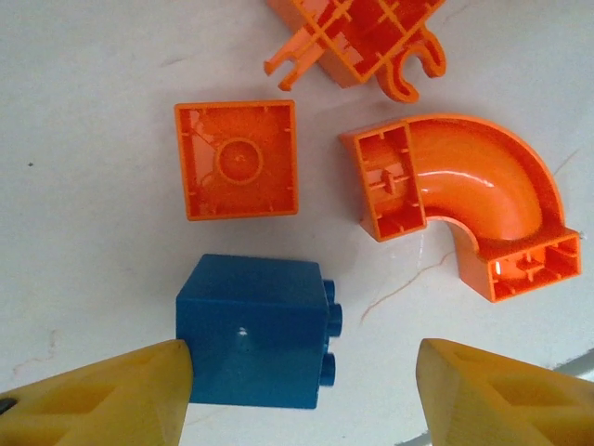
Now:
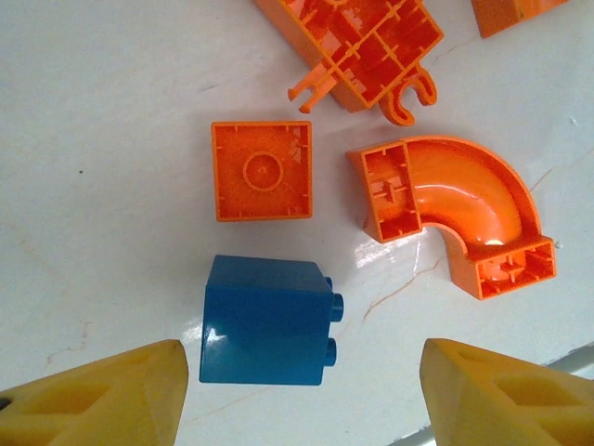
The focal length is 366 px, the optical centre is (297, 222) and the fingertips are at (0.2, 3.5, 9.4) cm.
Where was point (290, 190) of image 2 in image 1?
[272, 183]
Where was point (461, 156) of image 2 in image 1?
[473, 137]
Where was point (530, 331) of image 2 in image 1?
[547, 331]
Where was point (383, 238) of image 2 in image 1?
[382, 236]
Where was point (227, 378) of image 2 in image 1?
[211, 399]
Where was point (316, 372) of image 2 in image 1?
[312, 392]
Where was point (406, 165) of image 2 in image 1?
[408, 150]
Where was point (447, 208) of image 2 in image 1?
[456, 198]
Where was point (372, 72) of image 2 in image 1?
[368, 37]
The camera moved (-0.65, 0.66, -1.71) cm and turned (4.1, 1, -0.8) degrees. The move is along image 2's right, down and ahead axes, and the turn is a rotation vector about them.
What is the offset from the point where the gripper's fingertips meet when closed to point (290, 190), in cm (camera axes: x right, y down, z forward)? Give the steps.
Same point in image 1: (272, 183)
Lens distortion: small
Corrected for the turn = (272, 183) rotated by (-4.1, -1, 0.8) degrees = (266, 209)
Shift in x = 266 - 290 = -24 px
Pixels from centre = 266 - 297 = -31 px
Depth = (focal length · move right - pixels from centre · move ahead) / shift = (366 · (-0.65) - (-31) · (-1.71)) / (-24) = (-237.9 - 53.01) / (-24) = -290.91 / (-24) = 12.1 cm
Right of the camera = (x - centre x) · depth / focal length = (290 - 297) · 12.1 / 366 = -0.2 cm
Down from the camera = (y - centre y) · depth / focal length = (190 - 222) · 12.1 / 366 = -1.1 cm
From the fingertips = (right, down, depth) - fingertips = (-0.2, -1.1, 12.1) - (0.2, 3.5, 9.4) = (-0.4, -4.6, 2.7) cm
If I closed now, would that point be between the fingertips? no
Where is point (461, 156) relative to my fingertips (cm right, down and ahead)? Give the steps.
Same point in image 1: (473, 137)
Lens distortion: small
Corrected for the turn = (473, 137) rotated by (-4.1, -1, 0.8) degrees = (464, 167)
Shift in y = 167 - 156 = 11 px
Pixels from centre = 167 - 222 = -55 px
Depth = (focal length · move down - pixels from centre · move ahead) / shift = (366 · 0.66 - (-55) · (-1.71)) / 11 = (241.56 - 94.05) / 11 = 147.51 / 11 = 13.4 cm
Right of the camera = (x - centre x) · depth / focal length = (461 - 297) · 13.4 / 366 = 6.0 cm
Down from the camera = (y - centre y) · depth / focal length = (156 - 222) · 13.4 / 366 = -2.4 cm
From the fingertips = (right, down, depth) - fingertips = (6.0, -2.4, 13.4) - (0.2, 3.5, 9.4) = (5.8, -5.9, 4.0) cm
If I closed now, would that point be between the fingertips? no
